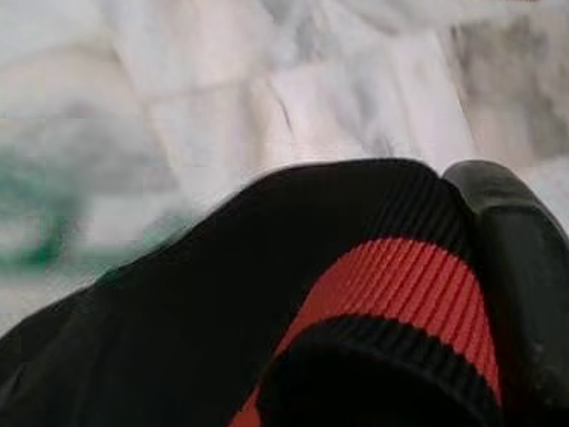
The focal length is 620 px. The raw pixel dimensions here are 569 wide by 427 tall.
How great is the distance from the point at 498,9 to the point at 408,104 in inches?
13.44

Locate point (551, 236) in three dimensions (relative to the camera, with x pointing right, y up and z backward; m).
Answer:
(0.031, -0.003, -0.068)

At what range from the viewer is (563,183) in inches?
42.56

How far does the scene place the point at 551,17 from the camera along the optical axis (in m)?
1.22

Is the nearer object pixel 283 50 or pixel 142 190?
pixel 142 190

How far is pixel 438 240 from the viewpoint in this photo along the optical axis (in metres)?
0.06

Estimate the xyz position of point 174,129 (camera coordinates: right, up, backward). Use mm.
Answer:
(-154, 120, -887)

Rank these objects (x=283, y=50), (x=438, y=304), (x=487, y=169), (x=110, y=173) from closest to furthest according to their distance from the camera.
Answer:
(x=438, y=304) < (x=487, y=169) < (x=110, y=173) < (x=283, y=50)

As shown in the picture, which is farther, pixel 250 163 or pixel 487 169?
pixel 250 163

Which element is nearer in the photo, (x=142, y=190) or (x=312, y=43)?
(x=142, y=190)

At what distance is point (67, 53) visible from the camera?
87.7cm

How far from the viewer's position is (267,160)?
915mm

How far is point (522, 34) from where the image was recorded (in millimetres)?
1175

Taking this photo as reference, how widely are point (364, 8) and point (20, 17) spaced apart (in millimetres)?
550

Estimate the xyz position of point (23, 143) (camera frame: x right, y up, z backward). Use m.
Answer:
(-0.336, 0.092, -0.826)

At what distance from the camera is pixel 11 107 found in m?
0.84

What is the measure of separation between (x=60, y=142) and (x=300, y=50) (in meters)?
0.40

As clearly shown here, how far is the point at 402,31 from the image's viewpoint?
107.7cm

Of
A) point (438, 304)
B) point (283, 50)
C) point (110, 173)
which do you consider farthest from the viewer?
point (283, 50)

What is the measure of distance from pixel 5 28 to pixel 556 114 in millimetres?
946

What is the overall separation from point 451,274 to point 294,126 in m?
0.90

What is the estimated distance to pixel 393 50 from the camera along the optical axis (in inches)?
41.52

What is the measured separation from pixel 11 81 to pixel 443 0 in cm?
76.2
